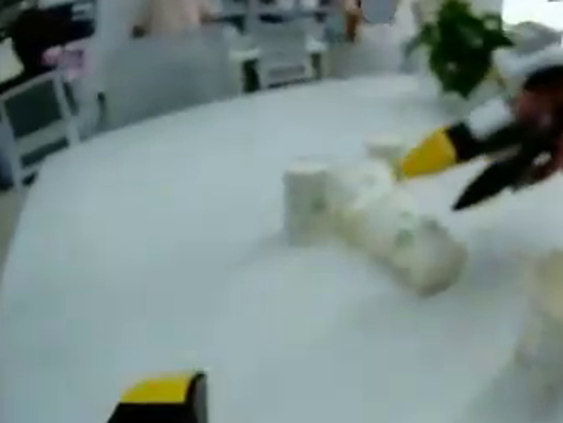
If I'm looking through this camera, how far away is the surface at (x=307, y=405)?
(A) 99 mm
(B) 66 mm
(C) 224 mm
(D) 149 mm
(C) 224 mm
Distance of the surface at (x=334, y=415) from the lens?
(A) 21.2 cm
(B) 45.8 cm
(A) 21.2 cm
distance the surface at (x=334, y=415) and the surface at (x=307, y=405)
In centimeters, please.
2.1 cm
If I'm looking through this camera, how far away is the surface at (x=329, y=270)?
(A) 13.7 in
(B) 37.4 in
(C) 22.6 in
(A) 13.7 in
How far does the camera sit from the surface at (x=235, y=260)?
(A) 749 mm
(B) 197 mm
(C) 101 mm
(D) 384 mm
(D) 384 mm
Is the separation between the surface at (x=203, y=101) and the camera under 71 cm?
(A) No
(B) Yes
(A) No
